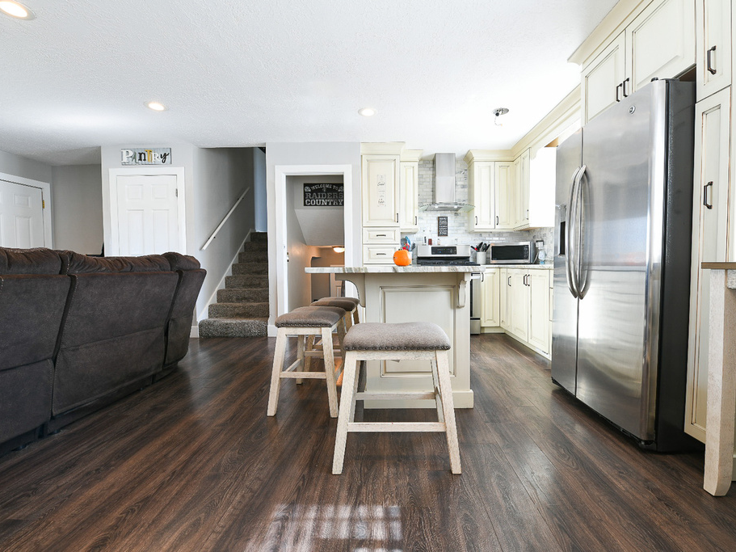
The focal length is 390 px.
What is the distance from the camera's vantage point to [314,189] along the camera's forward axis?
19.9ft

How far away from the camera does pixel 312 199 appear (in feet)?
19.9

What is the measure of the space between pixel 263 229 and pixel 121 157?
8.66ft

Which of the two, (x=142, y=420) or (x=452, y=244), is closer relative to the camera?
(x=142, y=420)

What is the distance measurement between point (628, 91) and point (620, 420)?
1.74m

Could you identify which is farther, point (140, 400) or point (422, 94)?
point (422, 94)

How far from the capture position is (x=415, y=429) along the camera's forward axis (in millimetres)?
1509

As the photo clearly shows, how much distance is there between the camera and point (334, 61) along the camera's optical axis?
283 centimetres

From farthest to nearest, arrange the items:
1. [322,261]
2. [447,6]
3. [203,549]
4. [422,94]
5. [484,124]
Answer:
[322,261], [484,124], [422,94], [447,6], [203,549]

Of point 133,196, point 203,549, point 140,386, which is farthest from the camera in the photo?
point 133,196

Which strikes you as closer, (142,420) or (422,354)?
(422,354)

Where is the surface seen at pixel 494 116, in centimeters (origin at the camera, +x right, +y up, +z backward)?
(123, 155, -378)

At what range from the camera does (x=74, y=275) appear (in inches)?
75.1

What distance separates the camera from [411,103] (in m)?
3.54

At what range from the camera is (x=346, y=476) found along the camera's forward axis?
1532 millimetres

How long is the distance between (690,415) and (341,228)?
17.2 feet

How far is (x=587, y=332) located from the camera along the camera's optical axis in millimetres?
2102

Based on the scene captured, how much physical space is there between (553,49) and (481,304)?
278cm

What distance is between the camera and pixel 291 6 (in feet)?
7.25

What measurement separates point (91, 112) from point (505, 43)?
376cm

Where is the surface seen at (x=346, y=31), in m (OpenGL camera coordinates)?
(-0.13, 1.51, -2.45)

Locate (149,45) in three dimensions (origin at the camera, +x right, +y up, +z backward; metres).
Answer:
(-1.43, 1.52, -2.66)

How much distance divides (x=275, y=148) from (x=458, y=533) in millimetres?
4483
